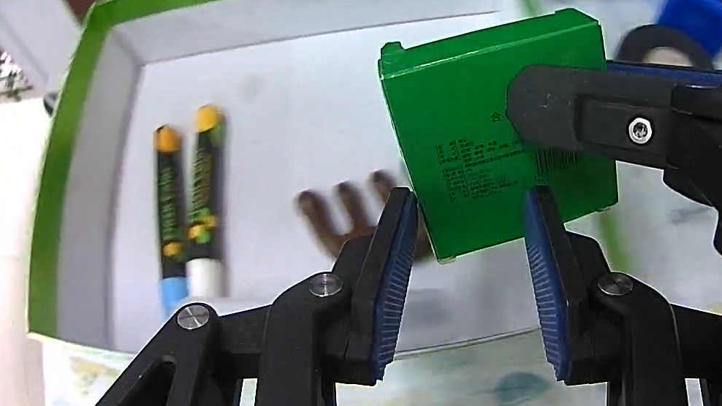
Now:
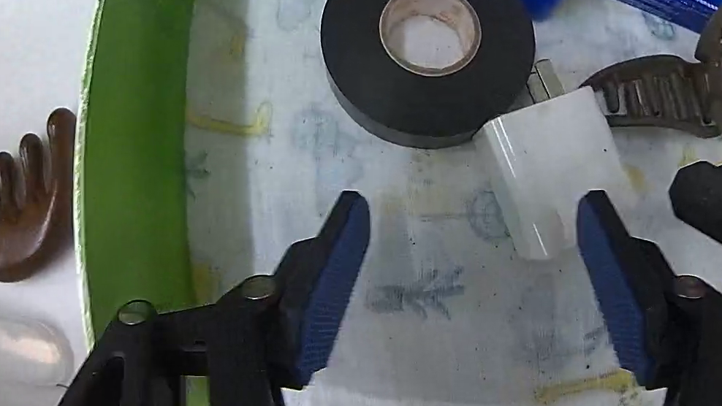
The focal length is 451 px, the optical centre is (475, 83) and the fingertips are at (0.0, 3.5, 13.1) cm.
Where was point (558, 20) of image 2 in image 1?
[720, 62]
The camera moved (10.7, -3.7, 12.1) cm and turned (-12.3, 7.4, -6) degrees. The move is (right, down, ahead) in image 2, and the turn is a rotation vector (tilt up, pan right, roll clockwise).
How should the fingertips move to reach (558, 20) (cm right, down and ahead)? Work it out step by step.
In image 1: (720, 62)
Lens distortion: too large to triangulate
Depth by eye ≈ 18.7 cm
Right of the camera = (x − centre x) × depth ÷ focal length = (558 − 475) × 18.7 ÷ 451 = 3.4 cm
Down from the camera = (y − centre y) × depth ÷ focal length = (20 − 83) × 18.7 ÷ 451 = -2.6 cm
From the fingertips = (right, down, depth) − fingertips = (3.4, -2.6, 18.7) − (0.0, 3.5, 13.1) = (3.4, -6.1, 5.6) cm
Between the fingers? no
